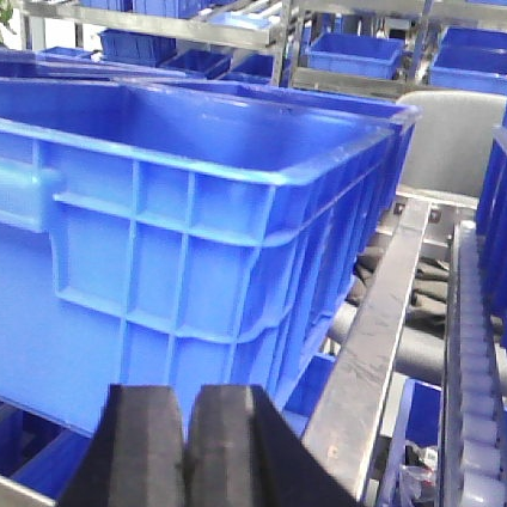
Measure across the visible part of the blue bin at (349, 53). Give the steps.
True size ~ 35.5 cm
Edge pixels: (307, 49), (400, 60)
Size in the image = sqrt((400 - 307)**2 + (60 - 49)**2) = 94 px
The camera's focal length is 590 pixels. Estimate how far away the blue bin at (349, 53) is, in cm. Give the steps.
Distance from the camera = focal length * true size / size in the image = 590 * 35.5 / 94 = 222.8 cm
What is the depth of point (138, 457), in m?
0.090
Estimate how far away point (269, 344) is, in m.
0.308
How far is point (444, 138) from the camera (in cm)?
128.4
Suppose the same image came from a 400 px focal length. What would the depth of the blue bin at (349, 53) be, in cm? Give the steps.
Distance from the camera = focal length * true size / size in the image = 400 * 35.5 / 94 = 151.1 cm
